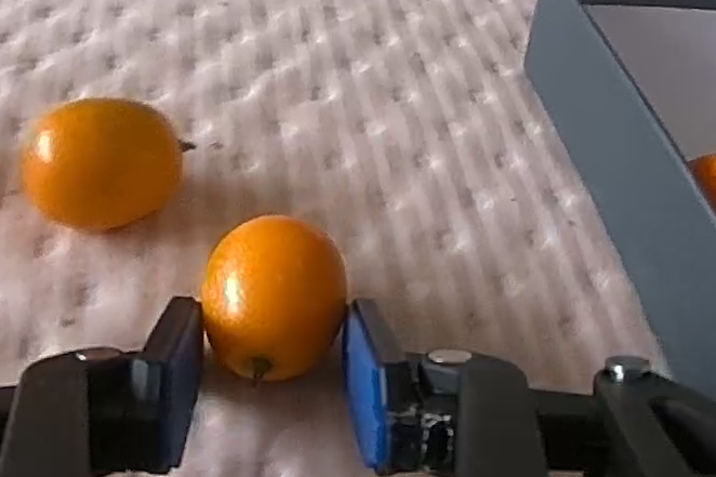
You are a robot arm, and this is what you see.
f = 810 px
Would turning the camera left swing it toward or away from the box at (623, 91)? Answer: away from
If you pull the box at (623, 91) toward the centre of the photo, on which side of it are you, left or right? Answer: left
